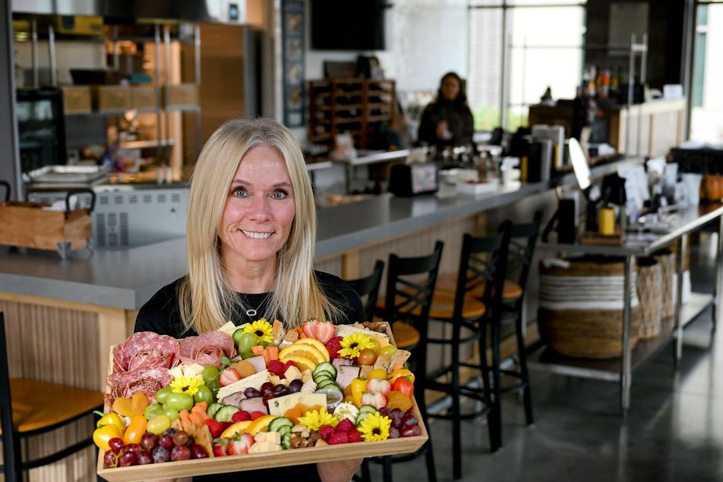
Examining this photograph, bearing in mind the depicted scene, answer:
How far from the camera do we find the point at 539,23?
1325 centimetres

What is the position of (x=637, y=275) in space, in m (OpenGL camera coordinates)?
(1.58, -0.20, -5.86)

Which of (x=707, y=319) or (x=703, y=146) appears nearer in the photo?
(x=707, y=319)

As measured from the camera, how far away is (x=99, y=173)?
6470 millimetres

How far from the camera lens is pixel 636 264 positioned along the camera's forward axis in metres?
6.05

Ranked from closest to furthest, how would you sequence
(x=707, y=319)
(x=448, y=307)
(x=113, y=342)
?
(x=113, y=342) < (x=448, y=307) < (x=707, y=319)

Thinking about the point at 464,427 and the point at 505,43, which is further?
the point at 505,43

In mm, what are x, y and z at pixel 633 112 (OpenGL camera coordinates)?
(2400, 1136, -9056)

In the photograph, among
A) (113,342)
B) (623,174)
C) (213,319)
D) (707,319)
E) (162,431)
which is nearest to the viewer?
(162,431)

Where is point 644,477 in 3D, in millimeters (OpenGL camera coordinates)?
(1257, -1051, -4518)

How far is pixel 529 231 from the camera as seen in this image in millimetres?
4845

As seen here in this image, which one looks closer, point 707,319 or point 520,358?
point 520,358

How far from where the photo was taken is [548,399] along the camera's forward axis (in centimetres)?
563

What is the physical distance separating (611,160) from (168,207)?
4523mm

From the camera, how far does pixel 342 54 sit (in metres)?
10.5

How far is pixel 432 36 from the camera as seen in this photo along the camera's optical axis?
12157mm

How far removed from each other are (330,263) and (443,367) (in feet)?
4.17

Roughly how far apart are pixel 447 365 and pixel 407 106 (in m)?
6.32

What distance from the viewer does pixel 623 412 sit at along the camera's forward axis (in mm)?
5309

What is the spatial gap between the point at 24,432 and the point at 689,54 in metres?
11.0

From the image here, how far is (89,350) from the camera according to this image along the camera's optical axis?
3.40 meters

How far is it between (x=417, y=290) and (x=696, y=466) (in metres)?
1.58

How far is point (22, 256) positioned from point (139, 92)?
4195 mm
